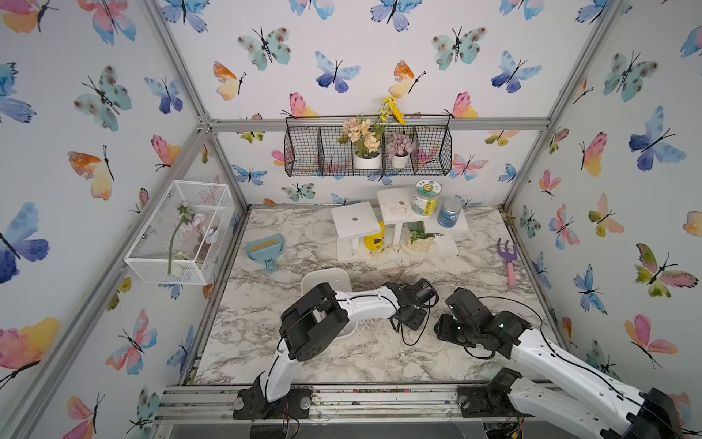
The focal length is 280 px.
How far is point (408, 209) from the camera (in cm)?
90.8
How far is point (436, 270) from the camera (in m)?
1.033
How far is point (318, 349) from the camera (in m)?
0.520
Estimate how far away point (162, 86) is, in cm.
78.7
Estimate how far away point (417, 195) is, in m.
0.841
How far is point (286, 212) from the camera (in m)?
1.223
